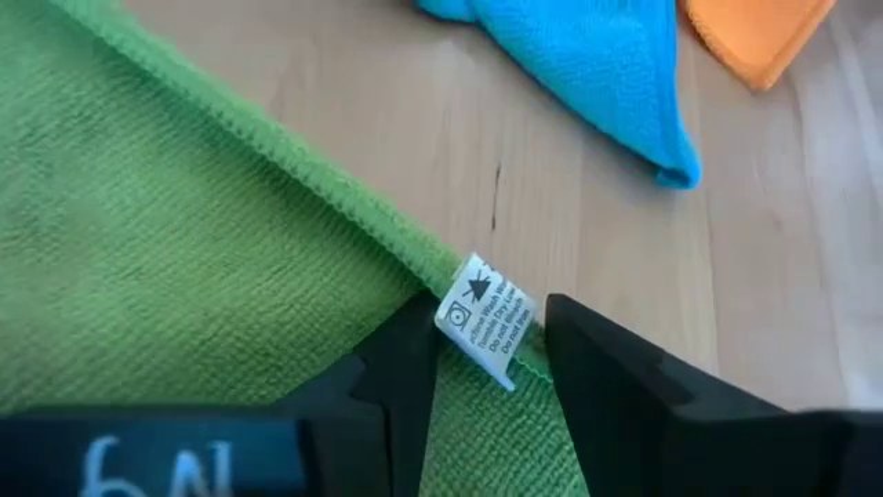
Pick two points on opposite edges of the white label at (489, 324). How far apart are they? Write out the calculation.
Actual size ~ 2.0 cm
Endpoints: (465, 354), (520, 288)
Apparent size = sqrt((520 - 465)**2 + (354 - 288)**2) = 86 px
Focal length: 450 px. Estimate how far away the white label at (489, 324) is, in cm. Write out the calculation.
Distance = focal length * actual size / apparent size = 450 * 2.0 / 86 = 10.5 cm
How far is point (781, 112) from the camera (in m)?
0.18
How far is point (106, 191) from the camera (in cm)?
9.5
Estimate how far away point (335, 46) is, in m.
0.13
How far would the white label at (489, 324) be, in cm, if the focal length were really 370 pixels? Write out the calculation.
Distance = focal length * actual size / apparent size = 370 * 2.0 / 86 = 8.6 cm
